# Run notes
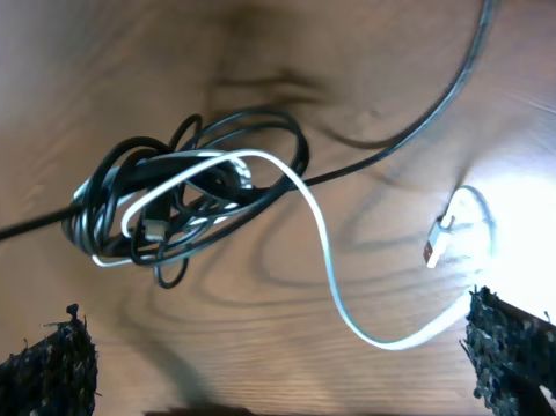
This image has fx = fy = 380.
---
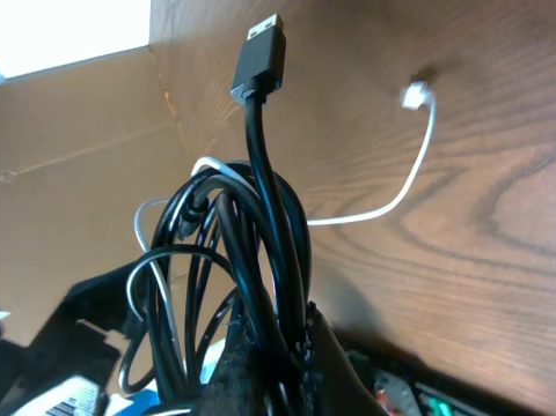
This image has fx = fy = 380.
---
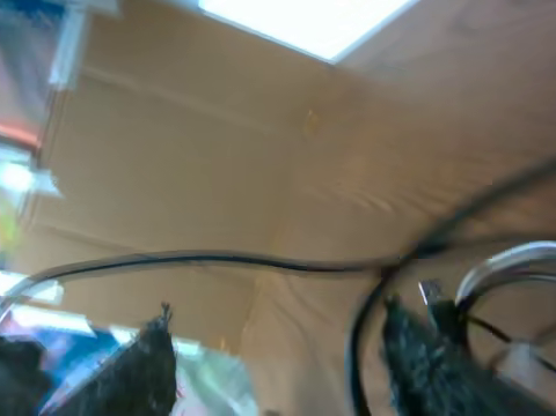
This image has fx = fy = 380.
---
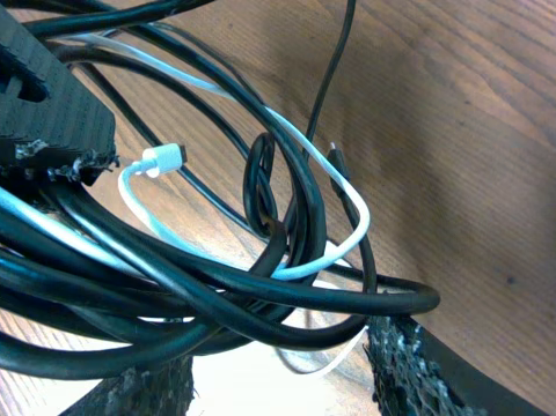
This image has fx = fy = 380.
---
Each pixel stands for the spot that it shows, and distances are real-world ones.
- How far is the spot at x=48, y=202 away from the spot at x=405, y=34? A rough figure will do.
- 282 mm
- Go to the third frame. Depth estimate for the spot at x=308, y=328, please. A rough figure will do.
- 630 mm
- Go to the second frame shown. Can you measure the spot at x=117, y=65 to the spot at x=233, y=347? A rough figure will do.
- 1035 mm
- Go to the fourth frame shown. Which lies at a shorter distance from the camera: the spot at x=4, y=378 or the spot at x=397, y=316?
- the spot at x=397, y=316
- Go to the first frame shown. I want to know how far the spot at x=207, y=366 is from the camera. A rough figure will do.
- 448 mm
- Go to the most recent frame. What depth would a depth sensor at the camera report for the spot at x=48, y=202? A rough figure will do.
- 69 mm
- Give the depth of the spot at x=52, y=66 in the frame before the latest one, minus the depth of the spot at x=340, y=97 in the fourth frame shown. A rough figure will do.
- 547 mm
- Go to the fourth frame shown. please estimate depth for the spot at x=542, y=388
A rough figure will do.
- 208 mm
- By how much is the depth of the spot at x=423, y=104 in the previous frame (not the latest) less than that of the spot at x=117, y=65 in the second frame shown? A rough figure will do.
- 459 mm
